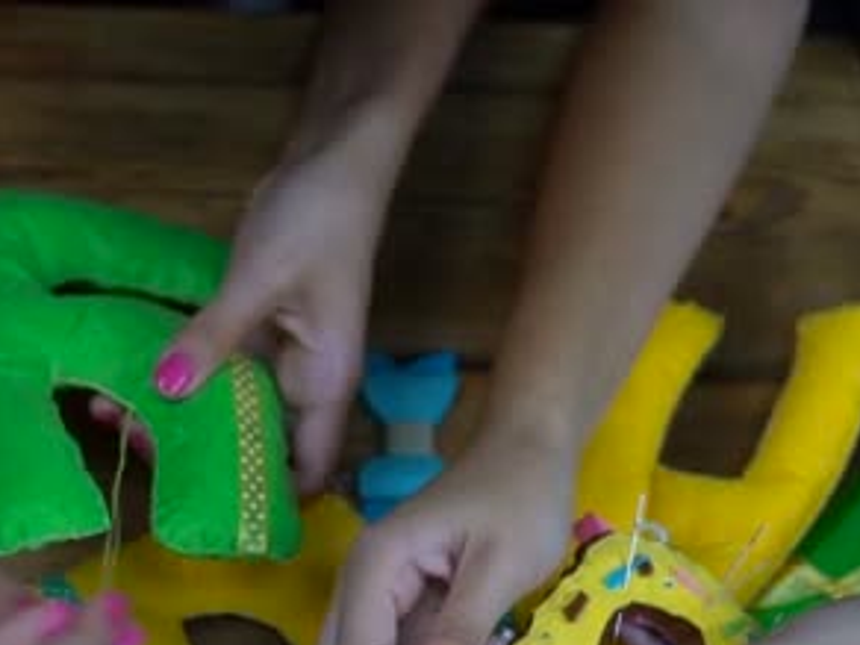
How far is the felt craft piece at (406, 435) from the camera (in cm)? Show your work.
Edges: (384, 354), (374, 521)
True span ≈ 8.7 cm
Apparent span = √((384 - 374)² + (521 - 354)²) = 167 px
Focal length ≈ 1830 px
Distance = focal length × true span / apparent span = 1830 × 8.7 / 167 = 95.3 cm
